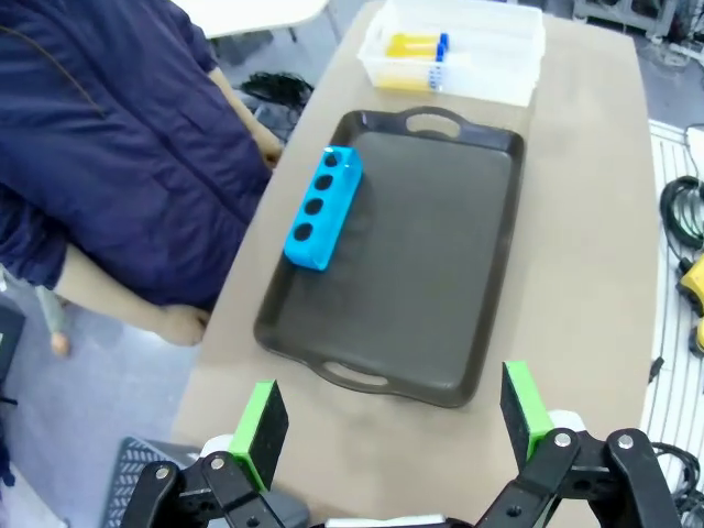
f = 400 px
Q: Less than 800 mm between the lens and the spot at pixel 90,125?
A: yes
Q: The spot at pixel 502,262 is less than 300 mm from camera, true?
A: no
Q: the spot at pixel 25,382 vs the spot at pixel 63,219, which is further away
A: spot at pixel 25,382
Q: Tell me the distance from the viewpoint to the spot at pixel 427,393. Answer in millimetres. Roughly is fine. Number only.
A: 443
